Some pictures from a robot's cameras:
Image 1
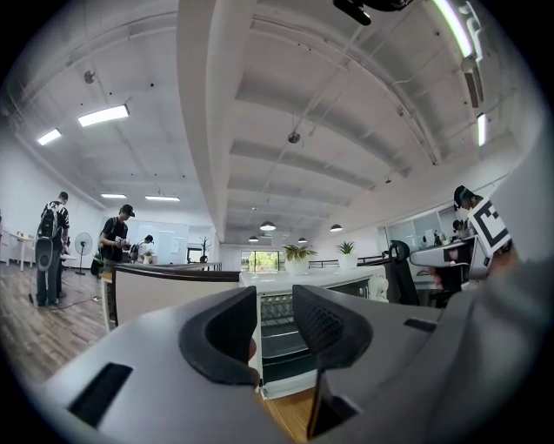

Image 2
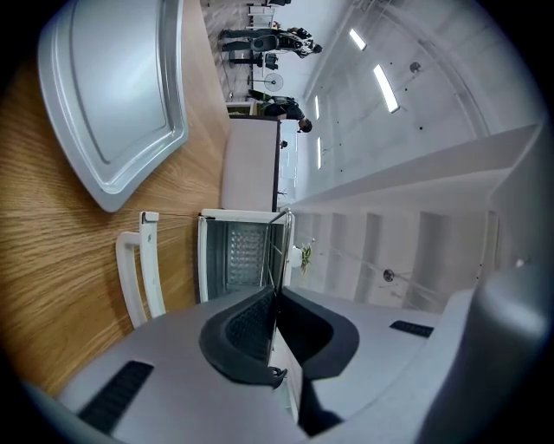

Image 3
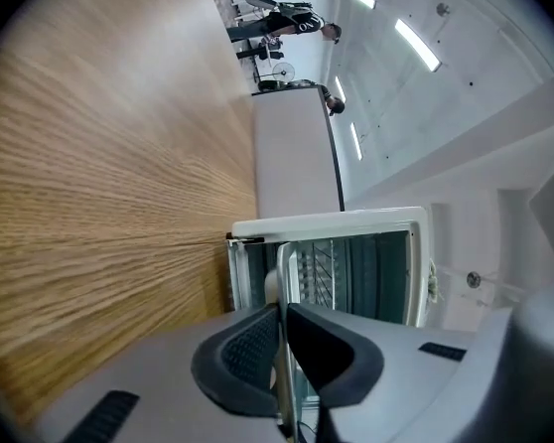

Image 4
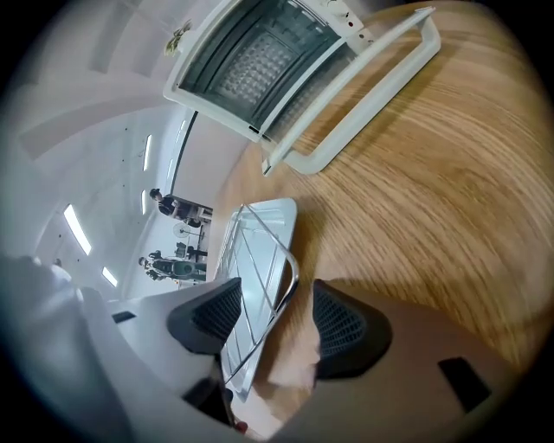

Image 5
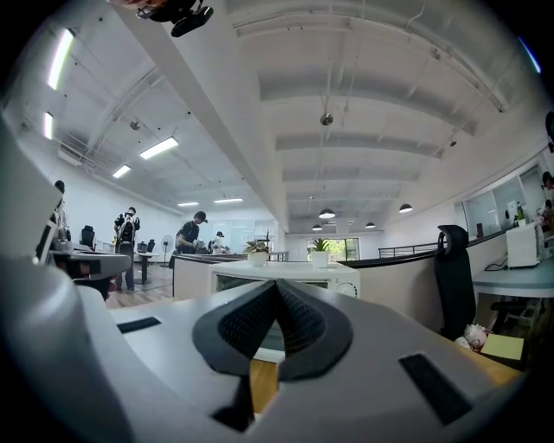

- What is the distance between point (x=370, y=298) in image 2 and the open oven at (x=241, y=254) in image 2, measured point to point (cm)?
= 370.5
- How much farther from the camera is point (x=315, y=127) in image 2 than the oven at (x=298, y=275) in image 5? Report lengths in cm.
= 396.4
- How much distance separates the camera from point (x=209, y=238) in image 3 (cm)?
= 15.9
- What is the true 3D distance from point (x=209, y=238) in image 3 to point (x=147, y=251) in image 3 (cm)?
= 7.9
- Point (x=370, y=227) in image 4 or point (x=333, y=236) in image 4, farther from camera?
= point (x=333, y=236) in image 4
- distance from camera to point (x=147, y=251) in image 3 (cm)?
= 8.0
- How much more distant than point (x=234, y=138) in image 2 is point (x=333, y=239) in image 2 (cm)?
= 377.5
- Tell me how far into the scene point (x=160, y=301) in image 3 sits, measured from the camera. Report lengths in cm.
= 8.1
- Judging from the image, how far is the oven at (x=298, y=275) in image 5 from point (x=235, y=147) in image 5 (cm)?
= 144.0
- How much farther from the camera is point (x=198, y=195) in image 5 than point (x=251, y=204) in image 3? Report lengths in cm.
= 515.5
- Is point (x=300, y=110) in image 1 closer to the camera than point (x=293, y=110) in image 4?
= No
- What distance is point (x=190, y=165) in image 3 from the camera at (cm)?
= 13.5
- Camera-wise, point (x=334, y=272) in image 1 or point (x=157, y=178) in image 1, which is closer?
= point (x=334, y=272) in image 1
